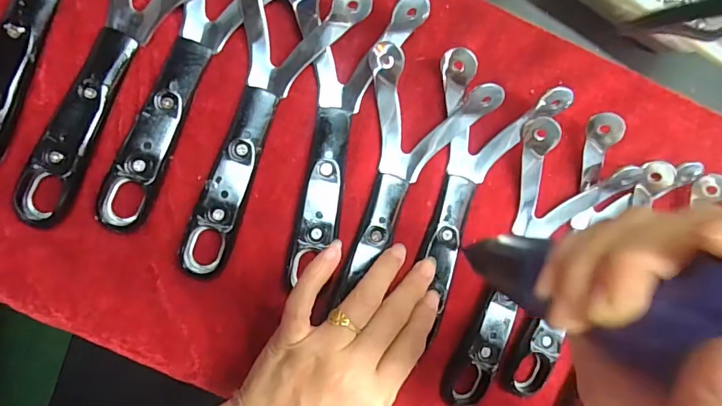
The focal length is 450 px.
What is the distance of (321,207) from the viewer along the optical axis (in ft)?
0.953

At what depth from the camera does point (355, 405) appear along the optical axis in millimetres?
242

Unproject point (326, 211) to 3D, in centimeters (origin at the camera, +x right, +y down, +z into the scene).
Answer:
(-2.2, 0.5, 29.1)

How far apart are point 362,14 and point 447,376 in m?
0.248

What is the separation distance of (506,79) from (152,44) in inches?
9.36

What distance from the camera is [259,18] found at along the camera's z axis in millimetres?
280

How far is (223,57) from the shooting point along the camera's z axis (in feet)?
0.934

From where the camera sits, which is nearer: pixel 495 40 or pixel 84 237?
pixel 84 237

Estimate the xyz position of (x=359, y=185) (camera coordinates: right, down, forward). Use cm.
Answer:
(-0.1, -1.2, 30.5)

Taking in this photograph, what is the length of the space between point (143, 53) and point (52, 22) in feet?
0.175

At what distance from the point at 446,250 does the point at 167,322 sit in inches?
7.35

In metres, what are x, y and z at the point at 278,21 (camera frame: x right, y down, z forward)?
(-0.053, -0.117, 0.285)

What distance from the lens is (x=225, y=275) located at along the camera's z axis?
0.289m

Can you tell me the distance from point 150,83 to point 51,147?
67 mm

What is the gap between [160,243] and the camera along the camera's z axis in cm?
28.0

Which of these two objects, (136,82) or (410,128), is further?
(410,128)

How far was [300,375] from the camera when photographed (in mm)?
243

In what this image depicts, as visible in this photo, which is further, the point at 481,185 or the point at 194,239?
the point at 481,185

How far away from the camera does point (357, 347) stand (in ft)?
0.821

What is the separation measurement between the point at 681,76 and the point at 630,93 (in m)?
0.065

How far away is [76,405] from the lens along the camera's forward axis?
0.598 m
